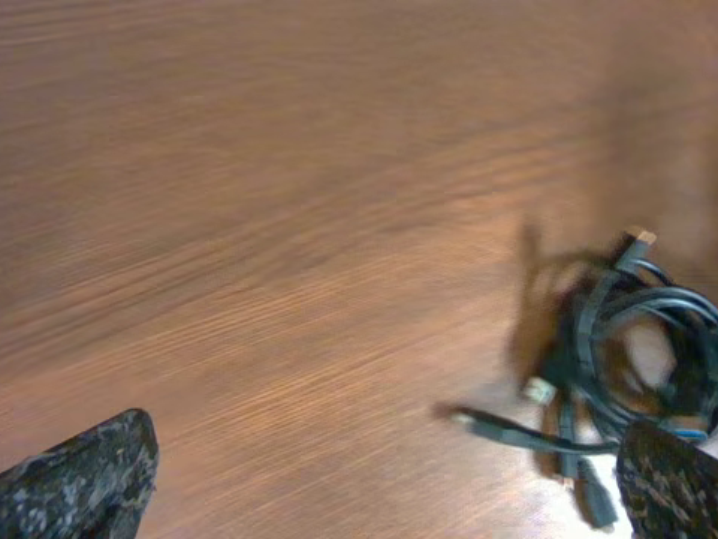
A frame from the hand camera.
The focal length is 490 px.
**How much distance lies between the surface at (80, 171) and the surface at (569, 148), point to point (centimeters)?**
approx. 30.0 centimetres

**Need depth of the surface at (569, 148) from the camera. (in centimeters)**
approx. 32.2 centimetres

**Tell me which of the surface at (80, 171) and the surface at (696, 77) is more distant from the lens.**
the surface at (696, 77)

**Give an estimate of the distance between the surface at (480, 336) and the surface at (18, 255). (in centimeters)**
approx. 25.5 centimetres

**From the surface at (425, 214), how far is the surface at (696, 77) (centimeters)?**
approx. 25.1 centimetres

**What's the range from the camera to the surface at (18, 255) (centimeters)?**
approx. 26.2 centimetres

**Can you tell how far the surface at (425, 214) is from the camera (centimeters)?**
approx. 29.9 centimetres

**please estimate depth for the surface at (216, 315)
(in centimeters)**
approx. 27.1 centimetres

